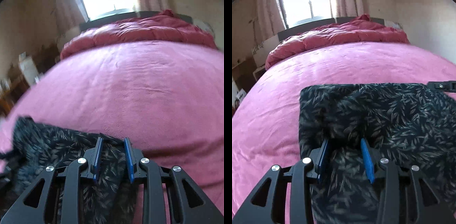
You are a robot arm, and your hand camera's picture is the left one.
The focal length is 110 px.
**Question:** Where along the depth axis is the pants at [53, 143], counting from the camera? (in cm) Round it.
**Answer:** ~14 cm

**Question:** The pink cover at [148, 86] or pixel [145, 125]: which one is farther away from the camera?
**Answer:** the pink cover at [148, 86]

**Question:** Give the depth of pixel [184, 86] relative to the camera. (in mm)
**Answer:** ~211 mm

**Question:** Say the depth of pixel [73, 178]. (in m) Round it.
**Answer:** ~0.06 m

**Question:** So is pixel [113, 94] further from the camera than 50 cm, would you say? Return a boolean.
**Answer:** false

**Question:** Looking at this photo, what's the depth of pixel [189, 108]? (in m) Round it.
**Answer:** ~0.16 m

